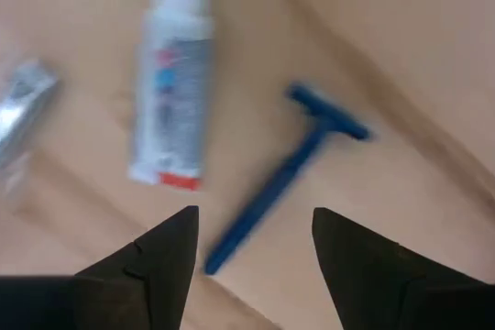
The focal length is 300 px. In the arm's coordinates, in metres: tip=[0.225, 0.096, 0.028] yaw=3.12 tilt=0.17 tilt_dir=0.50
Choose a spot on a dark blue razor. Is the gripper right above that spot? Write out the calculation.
Dark blue razor: pixel (286, 174)
Going straight down, the gripper lands at: (268, 170)
Error right in the image ≈ 0.009 m
Error up in the image ≈ 0.001 m
Image right, in the arm's axes = (cos(yaw), sin(yaw)) = (cos(3.12), sin(3.12)) = (-1.000, 0.022)
Image up, in the arm's axes = (-sin(yaw), cos(yaw)) = (-0.022, -1.000)
Move = error right × image right + error up × image up = 0.009 × (-1.000, 0.022) + 0.001 × (-0.022, -1.000) = (-0.009, -0.001) m
Goal = tip + move = (0.225, 0.096) + (-0.009, -0.001) = (0.216, 0.095) m
Length of the move = √((-0.009)² + (-0.001)²) = 0.009 m
Lined up (within 0.02 m)? 0.009 < 0.02, so yes
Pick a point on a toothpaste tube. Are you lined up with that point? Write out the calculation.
Toothpaste tube: pixel (172, 92)
Going straight down, the gripper lands at: (268, 170)
Error right in the image ≈ -0.039 m
Error up in the image ≈ 0.039 m
Image right, in the arm's axes = (cos(yaw), sin(yaw)) = (cos(3.12), sin(3.12)) = (-1.000, 0.022)
Image up, in the arm's axes = (-sin(yaw), cos(yaw)) = (-0.022, -1.000)
Move = error right × image right + error up × image up = -0.039 × (-1.000, 0.022) + 0.039 × (-0.022, -1.000) = (0.038, -0.040) m
Goal = tip + move = (0.225, 0.096) + (0.038, -0.040) = (0.263, 0.056) m
Length of the move = √(0.038² + (-0.040)²) = 0.055 m
Lined up (within 0.02 m)? 0.055 ≥ 0.02, so no
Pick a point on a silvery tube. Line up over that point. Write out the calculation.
Silvery tube: pixel (6, 120)
Going straight down, the gripper lands at: (268, 170)
Error right in the image ≈ -0.125 m
Error up in the image ≈ 0.023 m
Image right, in the arm's axes = (cos(yaw), sin(yaw)) = (cos(3.12), sin(3.12)) = (-1.000, 0.022)
Image up, in the arm's axes = (-sin(yaw), cos(yaw)) = (-0.022, -1.000)
Move = error right × image right + error up × image up = -0.125 × (-1.000, 0.022) + 0.023 × (-0.022, -1.000) = (0.124, -0.026) m
Goal = tip + move = (0.225, 0.096) + (0.124, -0.026) = (0.349, 0.070) m
Length of the move = √(0.124² + (-0.026)²) = 0.127 m
Lined up to begin with (within 0.02 m)? 0.127 ≥ 0.02, so no
